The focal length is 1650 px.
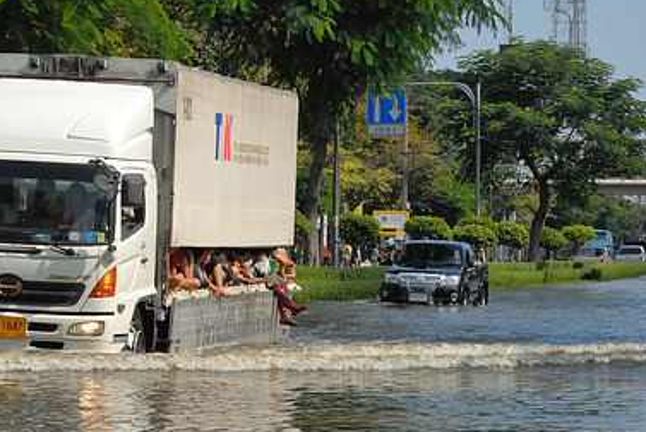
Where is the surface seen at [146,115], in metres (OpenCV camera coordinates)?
(-2.08, -1.18, 19.42)

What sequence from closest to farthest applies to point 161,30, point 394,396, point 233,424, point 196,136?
point 233,424 < point 394,396 < point 196,136 < point 161,30

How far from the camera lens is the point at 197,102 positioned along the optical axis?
2064 centimetres

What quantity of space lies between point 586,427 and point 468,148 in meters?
60.9

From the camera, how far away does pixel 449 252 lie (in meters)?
41.3

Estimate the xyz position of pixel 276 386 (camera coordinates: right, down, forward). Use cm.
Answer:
(-50, 183, 1767)

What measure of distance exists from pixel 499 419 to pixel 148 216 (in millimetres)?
6069

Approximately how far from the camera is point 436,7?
120 ft

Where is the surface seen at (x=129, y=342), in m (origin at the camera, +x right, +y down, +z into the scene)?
(-2.26, 1.47, 19.16)

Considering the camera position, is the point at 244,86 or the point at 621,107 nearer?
the point at 244,86

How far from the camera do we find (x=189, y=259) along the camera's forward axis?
70.1 ft

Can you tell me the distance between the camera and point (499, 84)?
75.3 m

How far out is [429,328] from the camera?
101ft

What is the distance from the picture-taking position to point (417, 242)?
41.4m

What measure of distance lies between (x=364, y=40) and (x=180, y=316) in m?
18.1

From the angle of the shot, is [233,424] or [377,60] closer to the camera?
[233,424]

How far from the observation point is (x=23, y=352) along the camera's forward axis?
18392 millimetres

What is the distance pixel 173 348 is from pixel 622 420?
7.34m

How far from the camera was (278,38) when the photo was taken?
4049cm

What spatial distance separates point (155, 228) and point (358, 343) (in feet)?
20.3

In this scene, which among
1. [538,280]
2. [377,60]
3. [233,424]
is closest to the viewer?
[233,424]

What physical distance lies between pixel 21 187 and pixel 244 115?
5033 mm
